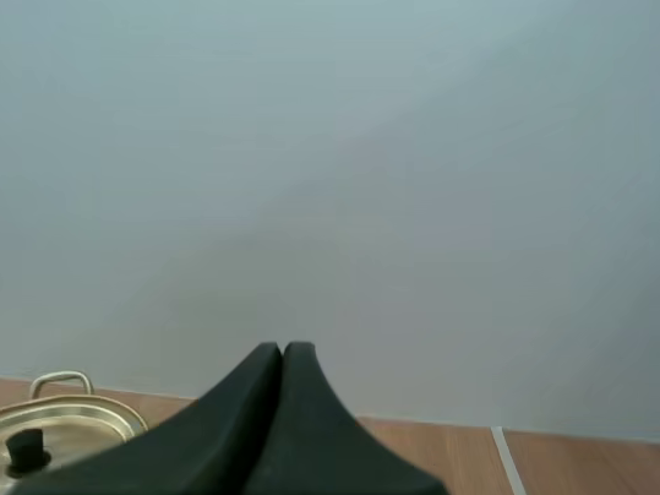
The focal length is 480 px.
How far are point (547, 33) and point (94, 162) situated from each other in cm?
44.9

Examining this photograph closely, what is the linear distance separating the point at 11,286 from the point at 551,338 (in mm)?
598

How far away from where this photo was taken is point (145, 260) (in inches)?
20.32

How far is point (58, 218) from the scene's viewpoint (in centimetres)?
51.1

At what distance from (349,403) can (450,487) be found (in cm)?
14.0

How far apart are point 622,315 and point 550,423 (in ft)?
0.475

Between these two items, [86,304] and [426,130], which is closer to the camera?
[426,130]

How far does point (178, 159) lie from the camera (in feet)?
1.559

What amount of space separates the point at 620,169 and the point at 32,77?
0.571 m

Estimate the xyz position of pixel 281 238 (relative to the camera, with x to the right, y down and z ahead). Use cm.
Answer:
(-5.0, -1.0, 49.2)

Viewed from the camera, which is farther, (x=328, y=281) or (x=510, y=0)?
(x=328, y=281)

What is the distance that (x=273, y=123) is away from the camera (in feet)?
1.489

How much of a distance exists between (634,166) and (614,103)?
0.207ft

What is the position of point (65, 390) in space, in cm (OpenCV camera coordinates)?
(-30.7, 16.6, 56.0)

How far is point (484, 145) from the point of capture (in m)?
0.441

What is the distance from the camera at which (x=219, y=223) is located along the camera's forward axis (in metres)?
0.493

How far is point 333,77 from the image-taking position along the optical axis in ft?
1.425

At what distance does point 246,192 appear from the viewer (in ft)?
1.574

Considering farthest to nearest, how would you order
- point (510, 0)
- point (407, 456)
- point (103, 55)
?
point (407, 456) → point (103, 55) → point (510, 0)

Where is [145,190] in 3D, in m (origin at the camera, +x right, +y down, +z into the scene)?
(-0.189, -0.059, 0.490)

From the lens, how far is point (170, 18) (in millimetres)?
430

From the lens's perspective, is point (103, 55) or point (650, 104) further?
point (103, 55)

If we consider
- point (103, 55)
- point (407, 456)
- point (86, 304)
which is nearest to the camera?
point (103, 55)
